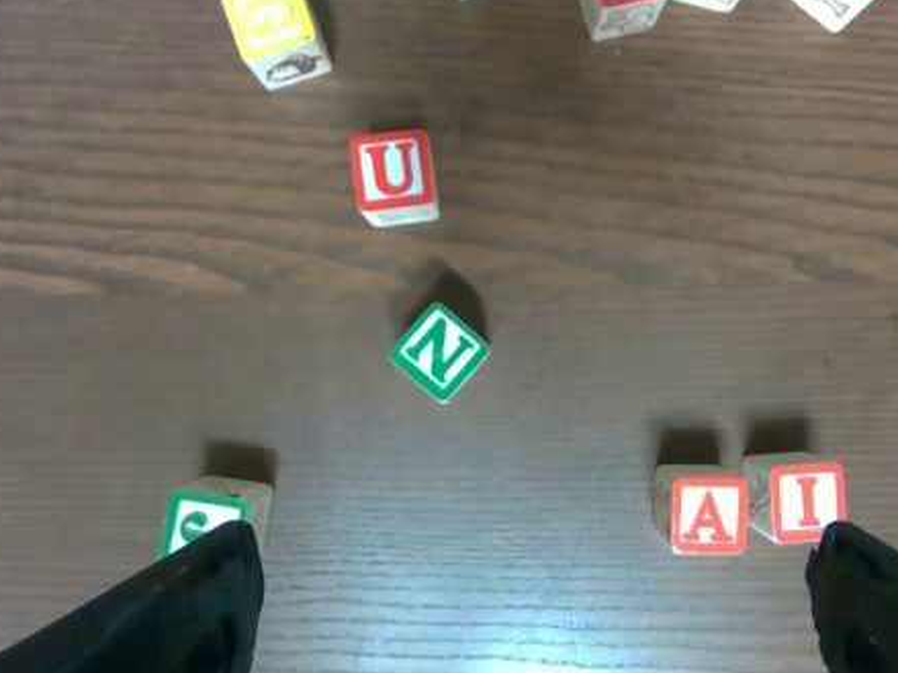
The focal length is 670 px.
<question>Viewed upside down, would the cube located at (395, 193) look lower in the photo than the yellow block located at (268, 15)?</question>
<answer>no</answer>
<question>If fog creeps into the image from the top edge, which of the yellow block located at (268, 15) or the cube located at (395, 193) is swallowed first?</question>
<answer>the yellow block</answer>
